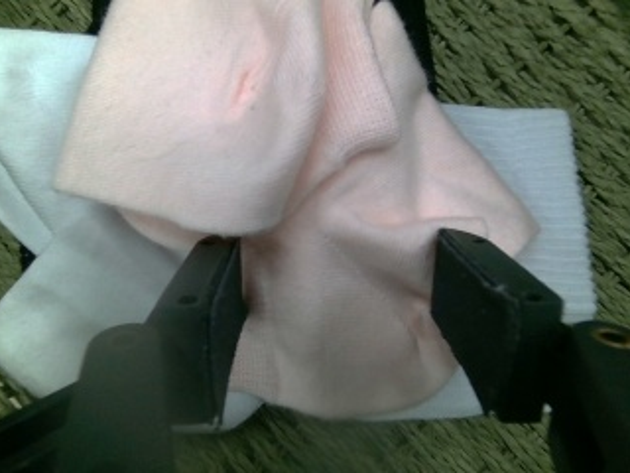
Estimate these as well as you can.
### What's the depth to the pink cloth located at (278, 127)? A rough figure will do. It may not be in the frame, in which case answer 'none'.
Approximately 0.08 m.

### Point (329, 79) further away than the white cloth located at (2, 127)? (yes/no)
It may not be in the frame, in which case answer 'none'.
No.

